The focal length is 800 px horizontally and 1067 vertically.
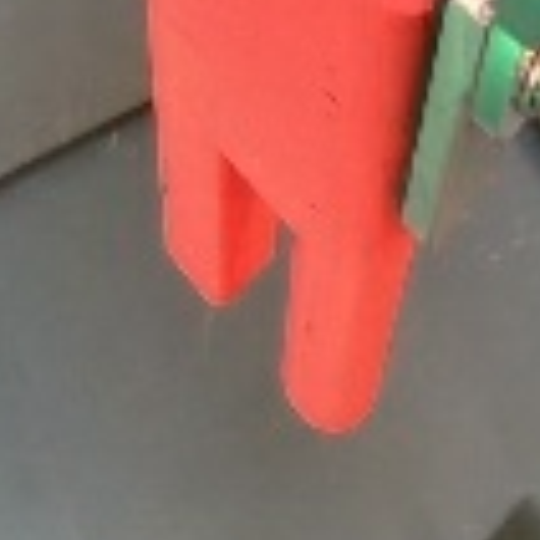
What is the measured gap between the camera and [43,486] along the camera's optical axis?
0.296m

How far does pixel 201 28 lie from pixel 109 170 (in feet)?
0.745

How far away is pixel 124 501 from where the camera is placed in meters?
0.296

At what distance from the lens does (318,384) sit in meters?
0.174

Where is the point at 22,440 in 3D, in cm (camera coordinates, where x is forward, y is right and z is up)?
(30.3, -9.4, -4.8)

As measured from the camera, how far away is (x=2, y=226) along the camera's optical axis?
13.56 inches

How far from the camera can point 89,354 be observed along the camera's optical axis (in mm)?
321

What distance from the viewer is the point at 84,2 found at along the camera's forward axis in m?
0.351

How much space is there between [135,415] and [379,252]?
18.8cm

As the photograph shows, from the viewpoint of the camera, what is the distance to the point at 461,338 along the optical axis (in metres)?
0.333

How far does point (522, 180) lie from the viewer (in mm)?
371

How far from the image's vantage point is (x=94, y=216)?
350 mm

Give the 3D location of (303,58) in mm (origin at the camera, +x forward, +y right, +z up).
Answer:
(125, 5, 25)

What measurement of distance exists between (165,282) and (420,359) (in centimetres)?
10.8

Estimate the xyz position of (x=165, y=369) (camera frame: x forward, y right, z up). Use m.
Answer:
(0.320, -0.042, -0.029)
